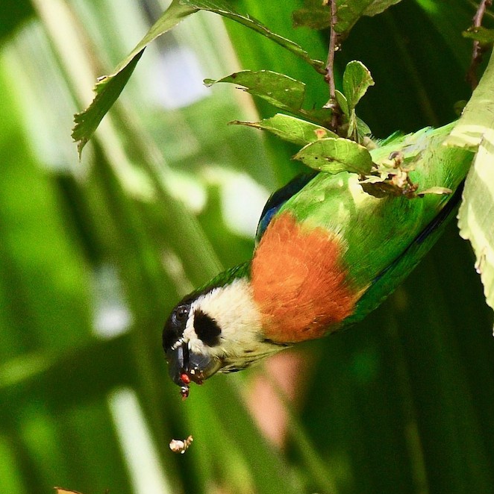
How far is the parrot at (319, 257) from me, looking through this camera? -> 0.535 m
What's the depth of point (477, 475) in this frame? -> 0.601 m
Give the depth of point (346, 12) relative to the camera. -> 0.468 m
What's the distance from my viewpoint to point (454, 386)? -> 0.599 m
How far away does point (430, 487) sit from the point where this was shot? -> 0.617 m
